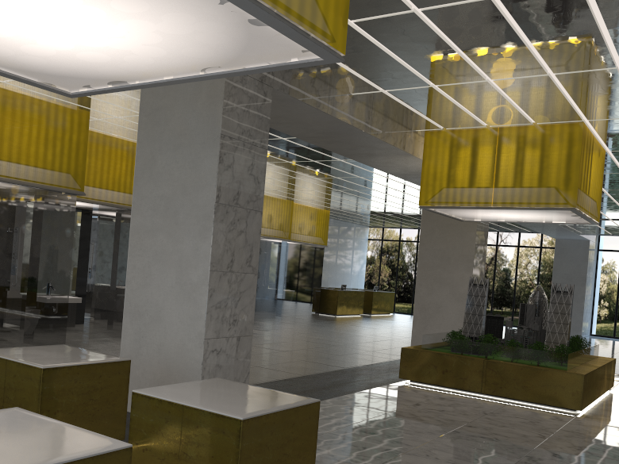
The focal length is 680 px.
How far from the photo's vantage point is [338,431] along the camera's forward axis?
11.0m

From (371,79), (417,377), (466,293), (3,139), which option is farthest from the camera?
(466,293)

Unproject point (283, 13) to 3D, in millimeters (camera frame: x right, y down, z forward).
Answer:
(-178, -1457, 4715)

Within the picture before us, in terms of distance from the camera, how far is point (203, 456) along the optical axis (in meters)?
6.04

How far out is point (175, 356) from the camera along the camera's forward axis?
394 inches

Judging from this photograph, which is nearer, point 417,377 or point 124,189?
point 417,377

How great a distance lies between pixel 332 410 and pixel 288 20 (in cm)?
911

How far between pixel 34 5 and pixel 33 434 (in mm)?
3004

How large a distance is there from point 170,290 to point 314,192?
21.0 m

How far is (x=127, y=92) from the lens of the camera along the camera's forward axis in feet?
45.5

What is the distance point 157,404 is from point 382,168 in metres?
13.9

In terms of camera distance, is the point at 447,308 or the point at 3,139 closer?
the point at 3,139

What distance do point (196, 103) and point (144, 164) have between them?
4.25 ft

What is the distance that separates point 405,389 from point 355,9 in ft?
31.2

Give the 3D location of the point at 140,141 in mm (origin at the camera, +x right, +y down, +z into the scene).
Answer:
(-2636, -1466, 10635)

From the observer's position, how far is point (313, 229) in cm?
3819

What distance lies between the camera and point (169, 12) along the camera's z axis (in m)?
4.56

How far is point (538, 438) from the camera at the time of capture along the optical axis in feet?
41.2

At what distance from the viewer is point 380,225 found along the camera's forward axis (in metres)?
49.2

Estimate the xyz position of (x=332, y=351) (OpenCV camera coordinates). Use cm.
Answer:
(65, 375, 2197)

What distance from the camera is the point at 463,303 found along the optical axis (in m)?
22.2

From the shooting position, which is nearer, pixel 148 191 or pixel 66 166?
pixel 148 191

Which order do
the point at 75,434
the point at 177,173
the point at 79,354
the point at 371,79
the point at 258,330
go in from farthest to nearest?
the point at 258,330 > the point at 371,79 > the point at 177,173 > the point at 79,354 > the point at 75,434
